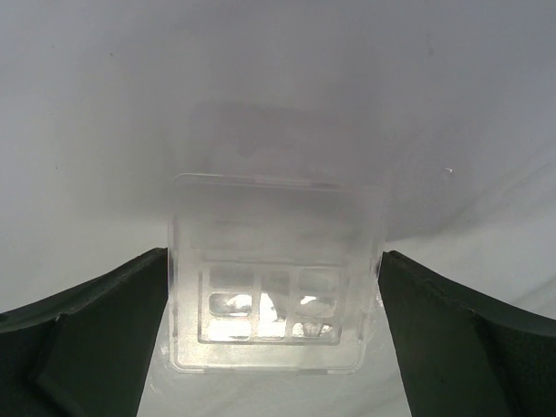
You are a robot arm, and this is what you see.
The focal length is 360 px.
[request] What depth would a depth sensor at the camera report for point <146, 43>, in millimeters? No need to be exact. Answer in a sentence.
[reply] The depth is 160 millimetres.
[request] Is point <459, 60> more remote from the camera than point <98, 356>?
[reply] Yes
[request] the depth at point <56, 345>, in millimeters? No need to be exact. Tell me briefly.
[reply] Maybe 77 millimetres.
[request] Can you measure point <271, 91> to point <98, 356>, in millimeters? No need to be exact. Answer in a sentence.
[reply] They're about 118 millimetres apart.
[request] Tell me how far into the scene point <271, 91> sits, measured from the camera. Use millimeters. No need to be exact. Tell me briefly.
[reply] Approximately 158 millimetres.
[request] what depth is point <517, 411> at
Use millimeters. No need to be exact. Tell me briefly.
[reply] Close to 64 millimetres.
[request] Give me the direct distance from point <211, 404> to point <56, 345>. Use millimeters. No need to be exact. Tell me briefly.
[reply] Close to 162 millimetres.
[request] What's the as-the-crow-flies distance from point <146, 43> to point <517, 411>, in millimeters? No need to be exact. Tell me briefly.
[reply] ~176 millimetres
